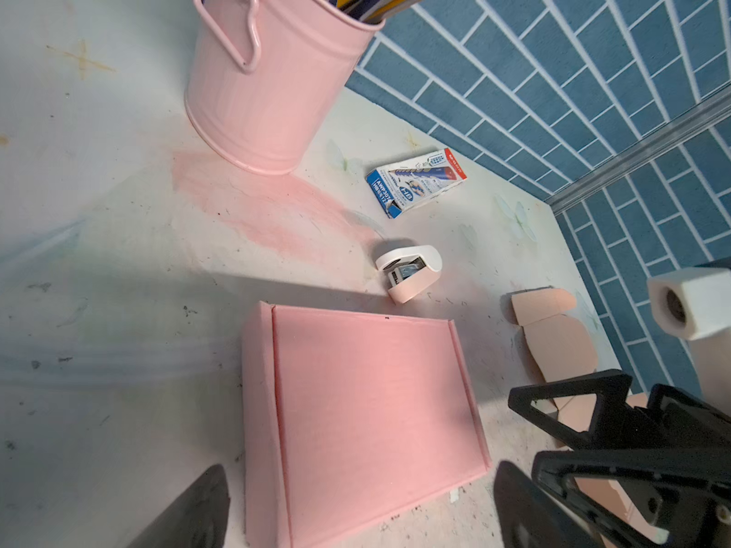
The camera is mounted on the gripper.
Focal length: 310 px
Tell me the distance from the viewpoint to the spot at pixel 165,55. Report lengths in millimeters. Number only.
238

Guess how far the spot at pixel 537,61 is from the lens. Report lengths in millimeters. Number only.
452

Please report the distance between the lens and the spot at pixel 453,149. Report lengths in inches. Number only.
22.2

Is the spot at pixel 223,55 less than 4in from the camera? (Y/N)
N

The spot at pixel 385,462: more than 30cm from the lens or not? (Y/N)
N

